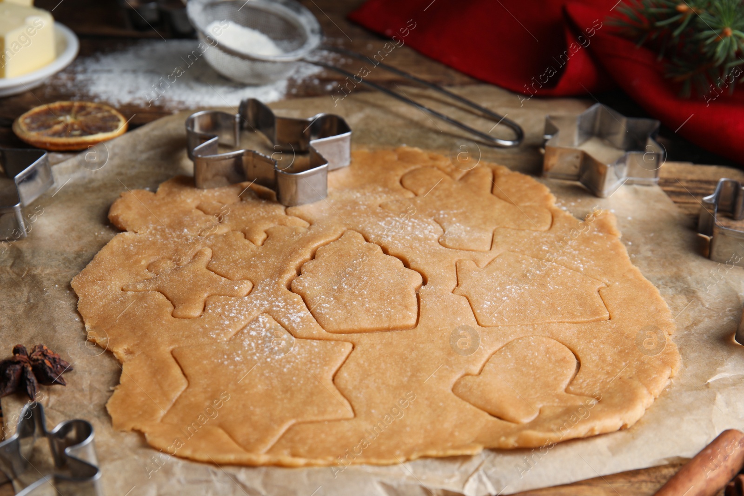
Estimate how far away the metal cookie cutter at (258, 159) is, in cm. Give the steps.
Edges: (185, 129), (349, 161)
Real span across the line of sight ≈ 8.3 cm
Apparent span = √((349 - 185)² + (161 - 129)²) = 167 px
Focal length ≈ 1390 px
Distance from the camera = focal length · real span / apparent span = 1390 · 8.3 / 167 = 69.1 cm
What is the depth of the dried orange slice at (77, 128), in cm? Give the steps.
Edges: (12, 125), (127, 125)
Real span across the line of sight ≈ 5.9 cm
Apparent span = 127 - 12 = 115 px
Distance from the camera = focal length · real span / apparent span = 1390 · 5.9 / 115 = 71.3 cm
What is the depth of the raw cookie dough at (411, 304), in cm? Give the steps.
Edges: (87, 338), (641, 273)
Real span across the line of sight ≈ 23.7 cm
Apparent span = √((641 - 87)² + (338 - 273)²) = 558 px
Distance from the camera = focal length · real span / apparent span = 1390 · 23.7 / 558 = 59.0 cm
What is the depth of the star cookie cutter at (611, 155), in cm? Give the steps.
Edges: (545, 151), (664, 152)
Real span across the line of sight ≈ 6.2 cm
Apparent span = √((664 - 545)² + (152 - 151)²) = 119 px
Distance from the camera = focal length · real span / apparent span = 1390 · 6.2 / 119 = 72.4 cm
